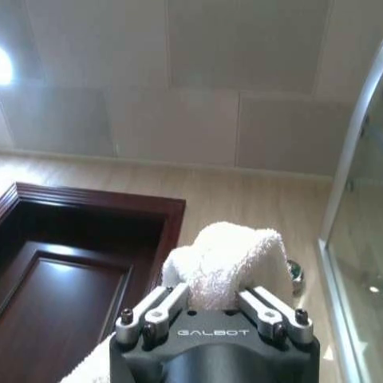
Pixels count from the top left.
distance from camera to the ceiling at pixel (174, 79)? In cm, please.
roughly 113.1 centimeters
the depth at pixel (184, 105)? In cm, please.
roughly 117.7 centimeters
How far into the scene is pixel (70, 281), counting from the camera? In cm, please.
roughly 103.3 centimeters
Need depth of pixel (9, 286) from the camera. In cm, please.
roughly 102.7 centimeters
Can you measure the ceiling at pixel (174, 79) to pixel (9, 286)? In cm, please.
roughly 93.0 centimeters
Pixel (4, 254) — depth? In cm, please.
roughly 111.7 centimeters
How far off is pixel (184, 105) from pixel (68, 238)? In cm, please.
roughly 69.2 centimeters
